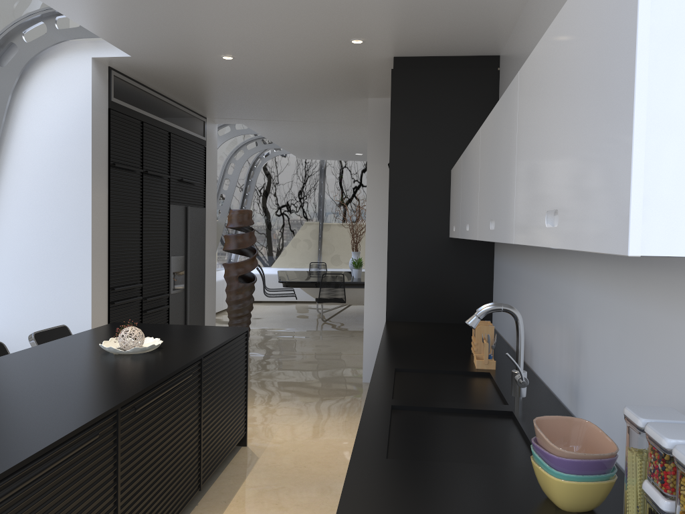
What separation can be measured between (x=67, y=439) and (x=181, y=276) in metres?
4.75

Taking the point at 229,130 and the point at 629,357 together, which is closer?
the point at 629,357

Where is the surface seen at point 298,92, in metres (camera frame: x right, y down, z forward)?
(-0.43, -1.61, 5.79)

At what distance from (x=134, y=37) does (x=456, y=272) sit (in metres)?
2.92

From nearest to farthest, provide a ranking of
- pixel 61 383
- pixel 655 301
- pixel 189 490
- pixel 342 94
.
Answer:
pixel 655 301, pixel 61 383, pixel 189 490, pixel 342 94

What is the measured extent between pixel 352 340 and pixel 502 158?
6.63 meters

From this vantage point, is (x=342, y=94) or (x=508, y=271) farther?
(x=342, y=94)

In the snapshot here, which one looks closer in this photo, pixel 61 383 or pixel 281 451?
pixel 61 383

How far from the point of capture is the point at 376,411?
2.29 metres

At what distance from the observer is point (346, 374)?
6445 mm

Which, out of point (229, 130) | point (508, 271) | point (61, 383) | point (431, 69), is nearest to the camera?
point (61, 383)

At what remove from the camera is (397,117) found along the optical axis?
4.58 m

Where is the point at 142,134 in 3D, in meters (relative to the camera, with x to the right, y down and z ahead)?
(-1.89, -1.16, 5.60)

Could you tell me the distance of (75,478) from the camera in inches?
80.8

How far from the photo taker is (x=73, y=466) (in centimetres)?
203

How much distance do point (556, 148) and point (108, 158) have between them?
4.51 meters

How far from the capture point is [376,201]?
6.03 m

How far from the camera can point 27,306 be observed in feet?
16.1

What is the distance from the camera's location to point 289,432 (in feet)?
15.0

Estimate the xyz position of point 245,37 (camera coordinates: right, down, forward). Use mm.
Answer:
(-685, -1546, 4174)

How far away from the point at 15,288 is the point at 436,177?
3561 mm

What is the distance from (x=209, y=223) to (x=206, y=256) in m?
0.42

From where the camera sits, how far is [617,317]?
1856mm
